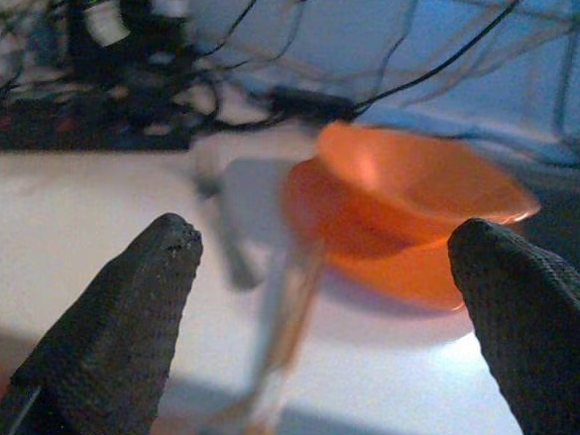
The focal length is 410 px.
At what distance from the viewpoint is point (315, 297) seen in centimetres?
28.7

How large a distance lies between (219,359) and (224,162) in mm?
256

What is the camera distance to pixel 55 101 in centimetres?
40.5

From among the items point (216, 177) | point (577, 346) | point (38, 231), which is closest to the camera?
point (577, 346)

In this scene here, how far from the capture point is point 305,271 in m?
0.298

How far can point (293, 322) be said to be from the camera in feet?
0.845

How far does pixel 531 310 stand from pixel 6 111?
18.31 inches

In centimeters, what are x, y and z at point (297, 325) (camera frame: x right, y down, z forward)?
(0.5, 6.9, 25.8)

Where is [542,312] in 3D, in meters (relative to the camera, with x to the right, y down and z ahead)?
(0.043, 0.016, 0.068)

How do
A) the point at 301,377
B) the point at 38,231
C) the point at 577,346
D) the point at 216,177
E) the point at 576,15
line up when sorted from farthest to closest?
1. the point at 576,15
2. the point at 216,177
3. the point at 38,231
4. the point at 301,377
5. the point at 577,346

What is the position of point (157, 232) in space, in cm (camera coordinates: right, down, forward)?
(-2.9, 0.3, 8.8)

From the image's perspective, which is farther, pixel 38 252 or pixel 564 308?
pixel 38 252

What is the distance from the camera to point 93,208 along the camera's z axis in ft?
1.096

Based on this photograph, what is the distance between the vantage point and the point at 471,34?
21.84 inches

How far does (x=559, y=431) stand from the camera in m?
0.063

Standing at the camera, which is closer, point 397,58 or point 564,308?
point 564,308

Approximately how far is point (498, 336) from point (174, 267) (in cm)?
6.7

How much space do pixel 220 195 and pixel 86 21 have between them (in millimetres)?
343

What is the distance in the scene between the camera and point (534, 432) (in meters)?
0.069

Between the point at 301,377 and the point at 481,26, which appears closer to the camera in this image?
the point at 301,377

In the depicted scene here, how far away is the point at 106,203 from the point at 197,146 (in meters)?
0.151

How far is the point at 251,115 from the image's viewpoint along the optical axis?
57.4 centimetres
